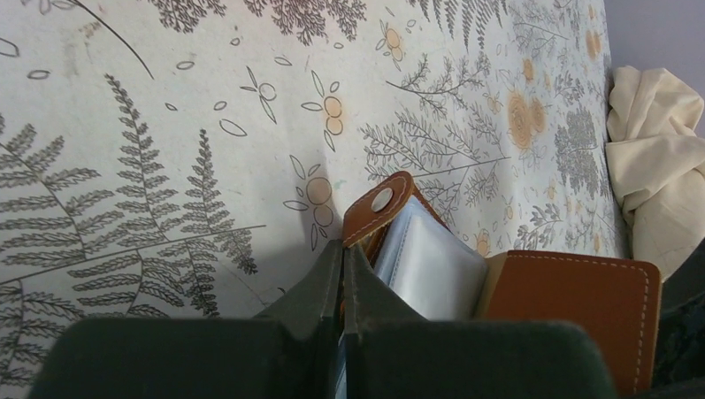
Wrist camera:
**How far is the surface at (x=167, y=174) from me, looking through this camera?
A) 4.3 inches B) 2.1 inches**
A

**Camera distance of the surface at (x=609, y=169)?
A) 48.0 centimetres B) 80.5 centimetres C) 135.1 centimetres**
A

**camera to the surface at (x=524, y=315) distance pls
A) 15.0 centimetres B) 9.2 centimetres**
A

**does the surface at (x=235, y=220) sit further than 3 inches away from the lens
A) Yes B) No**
A

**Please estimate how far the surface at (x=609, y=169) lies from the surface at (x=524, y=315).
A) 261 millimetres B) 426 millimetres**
B

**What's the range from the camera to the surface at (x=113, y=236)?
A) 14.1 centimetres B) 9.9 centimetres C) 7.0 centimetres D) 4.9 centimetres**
B

